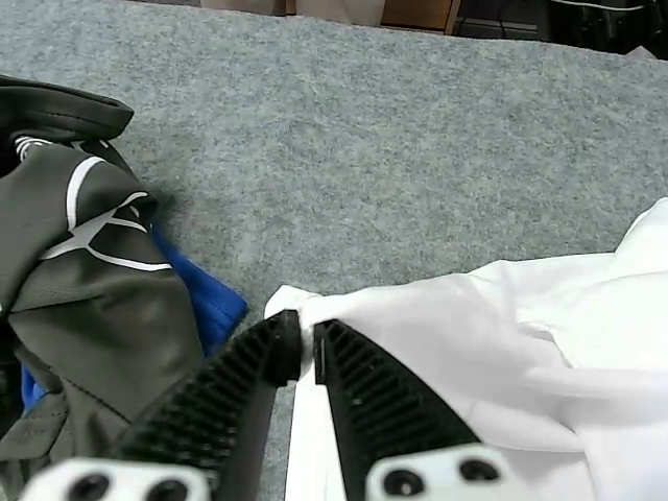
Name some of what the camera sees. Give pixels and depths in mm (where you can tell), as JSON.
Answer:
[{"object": "grey shirt", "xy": [95, 270], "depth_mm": 226}, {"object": "white shirt", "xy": [502, 335]}, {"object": "blue shirt", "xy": [204, 296], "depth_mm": 265}]

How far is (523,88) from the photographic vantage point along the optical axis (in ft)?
1.03

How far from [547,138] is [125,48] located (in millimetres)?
306

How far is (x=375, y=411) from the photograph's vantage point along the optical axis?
92 millimetres

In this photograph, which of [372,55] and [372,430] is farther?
[372,55]

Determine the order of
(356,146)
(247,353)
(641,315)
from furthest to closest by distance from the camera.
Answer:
(356,146) → (641,315) → (247,353)

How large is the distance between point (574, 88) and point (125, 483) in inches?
13.23

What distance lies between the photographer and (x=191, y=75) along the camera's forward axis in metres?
0.34

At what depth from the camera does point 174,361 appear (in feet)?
0.74

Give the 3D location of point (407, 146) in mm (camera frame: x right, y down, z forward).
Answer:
(55, -63, 302)

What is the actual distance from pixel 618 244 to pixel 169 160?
27.4 centimetres

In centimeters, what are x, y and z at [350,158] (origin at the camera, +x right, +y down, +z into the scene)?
(1.9, -5.6, 30.2)

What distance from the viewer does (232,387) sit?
0.321 feet

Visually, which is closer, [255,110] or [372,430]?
[372,430]

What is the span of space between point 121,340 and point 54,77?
23.8 cm

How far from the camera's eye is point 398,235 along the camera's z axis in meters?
0.28

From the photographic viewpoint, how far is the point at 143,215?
26.8cm

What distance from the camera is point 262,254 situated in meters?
0.28
